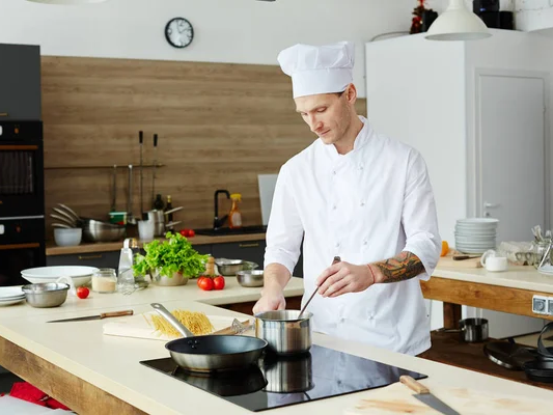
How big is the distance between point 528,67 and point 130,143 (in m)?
3.61

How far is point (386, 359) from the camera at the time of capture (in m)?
2.55

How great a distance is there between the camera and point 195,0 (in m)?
7.37

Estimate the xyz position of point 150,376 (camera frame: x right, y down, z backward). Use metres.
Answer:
(-0.34, 0.45, -2.38)

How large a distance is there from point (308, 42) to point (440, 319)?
2.74m

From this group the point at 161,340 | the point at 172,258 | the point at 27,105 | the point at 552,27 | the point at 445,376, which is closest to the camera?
the point at 445,376

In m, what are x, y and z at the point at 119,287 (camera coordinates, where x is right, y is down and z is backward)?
(-0.70, 0.36, -3.97)

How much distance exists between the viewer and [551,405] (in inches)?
74.7

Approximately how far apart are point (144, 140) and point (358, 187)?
4365 millimetres

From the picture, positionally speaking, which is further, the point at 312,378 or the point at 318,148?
the point at 318,148

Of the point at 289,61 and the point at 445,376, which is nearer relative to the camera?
the point at 445,376

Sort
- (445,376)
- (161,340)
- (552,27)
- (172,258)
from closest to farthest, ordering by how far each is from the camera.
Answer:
(445,376) < (161,340) < (172,258) < (552,27)

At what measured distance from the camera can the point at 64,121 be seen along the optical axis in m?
6.90

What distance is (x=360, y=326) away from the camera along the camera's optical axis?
317cm

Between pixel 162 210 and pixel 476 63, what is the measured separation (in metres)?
2.91

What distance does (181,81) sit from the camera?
7391mm

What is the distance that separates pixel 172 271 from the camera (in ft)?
13.5

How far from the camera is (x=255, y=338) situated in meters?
2.46

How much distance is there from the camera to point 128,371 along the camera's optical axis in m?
2.46

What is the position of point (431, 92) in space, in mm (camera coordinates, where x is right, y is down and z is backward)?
(1347, -999, -7739)

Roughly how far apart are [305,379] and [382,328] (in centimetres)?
90

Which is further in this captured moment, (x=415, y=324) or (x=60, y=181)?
(x=60, y=181)

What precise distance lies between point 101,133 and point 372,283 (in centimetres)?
464
